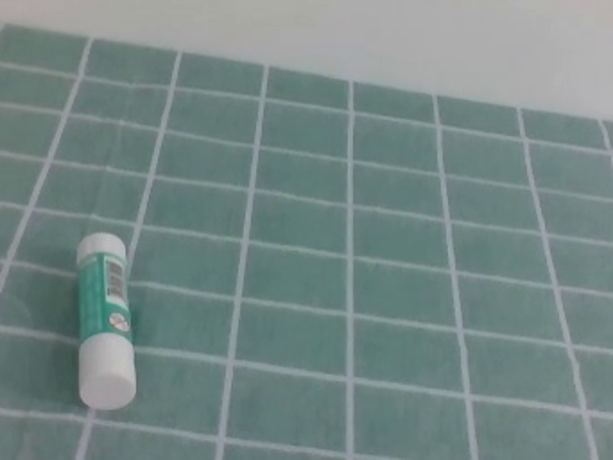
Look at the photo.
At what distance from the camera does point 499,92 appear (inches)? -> 25.8 in
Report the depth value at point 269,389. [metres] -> 0.431 m
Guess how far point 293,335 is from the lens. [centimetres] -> 46.0 cm
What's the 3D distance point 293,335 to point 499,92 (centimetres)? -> 26.2 cm
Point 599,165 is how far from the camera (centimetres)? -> 61.9 cm
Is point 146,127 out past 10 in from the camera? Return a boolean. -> true
